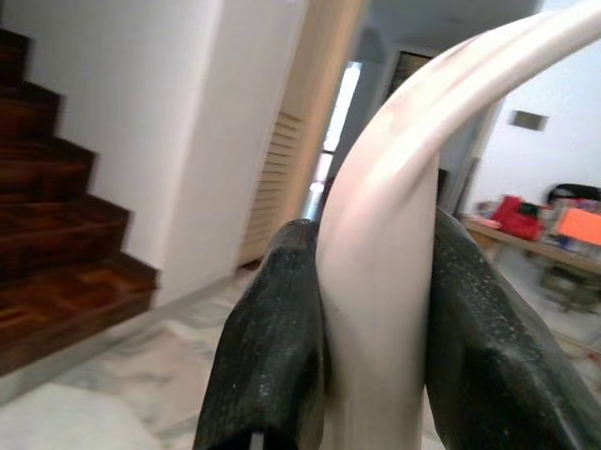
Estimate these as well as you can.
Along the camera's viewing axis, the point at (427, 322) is 7 centimeters out.
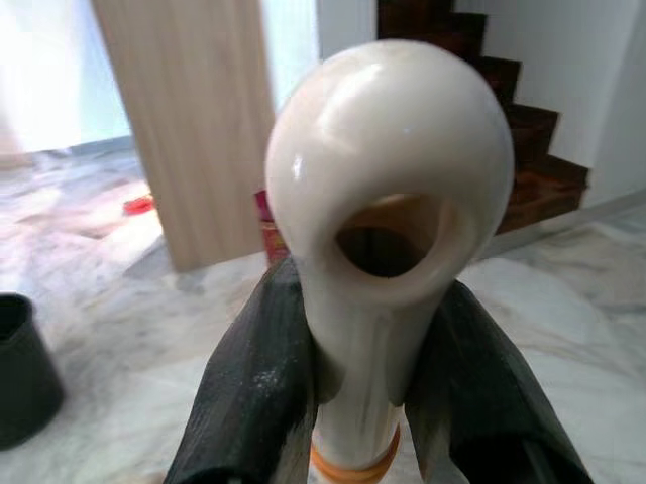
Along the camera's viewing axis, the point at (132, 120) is 113 centimeters out.
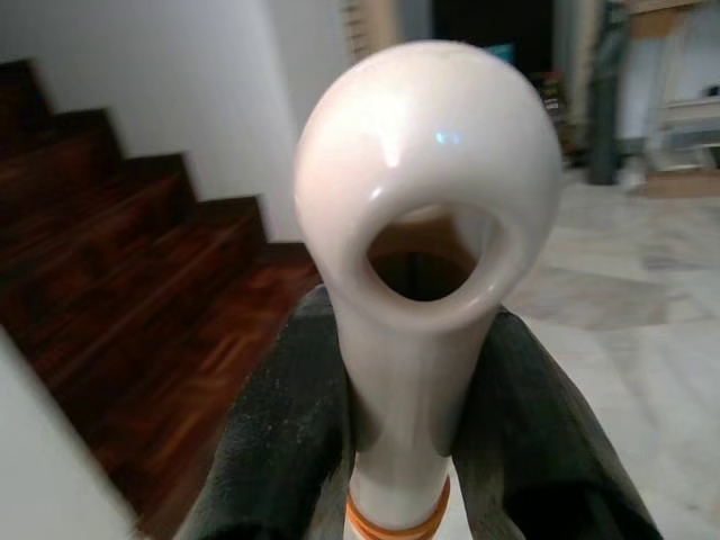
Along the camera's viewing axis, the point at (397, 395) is 7 centimeters out.
